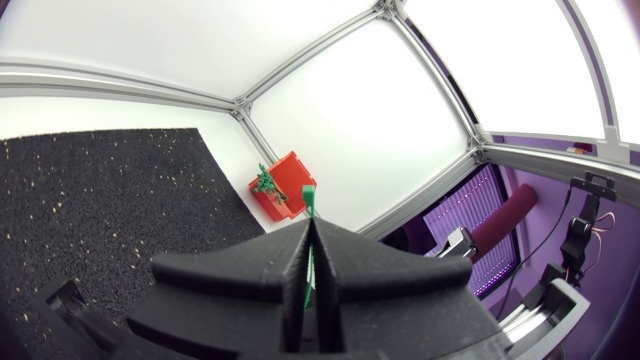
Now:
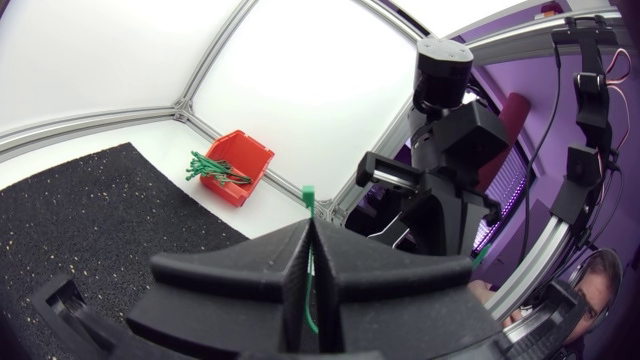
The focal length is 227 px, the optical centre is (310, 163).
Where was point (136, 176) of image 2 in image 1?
[201, 168]
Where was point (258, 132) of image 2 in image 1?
[307, 158]
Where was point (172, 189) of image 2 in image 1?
[230, 191]
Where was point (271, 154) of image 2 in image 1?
[313, 183]
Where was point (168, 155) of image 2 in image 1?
[224, 152]
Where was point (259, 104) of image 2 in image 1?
[314, 132]
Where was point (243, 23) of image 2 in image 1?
[325, 52]
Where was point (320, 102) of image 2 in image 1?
[368, 151]
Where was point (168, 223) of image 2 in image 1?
[226, 224]
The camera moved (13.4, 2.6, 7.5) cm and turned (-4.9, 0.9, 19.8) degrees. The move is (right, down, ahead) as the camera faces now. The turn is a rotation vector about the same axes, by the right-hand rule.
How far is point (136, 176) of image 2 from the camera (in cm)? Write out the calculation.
Match in image 1: (201, 168)
Lens distortion: too large to triangulate
Depth by eye: about 37.1 cm
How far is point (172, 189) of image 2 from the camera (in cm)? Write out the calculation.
Match in image 1: (230, 191)
Lens distortion: too large to triangulate
Depth by eye: about 42.7 cm
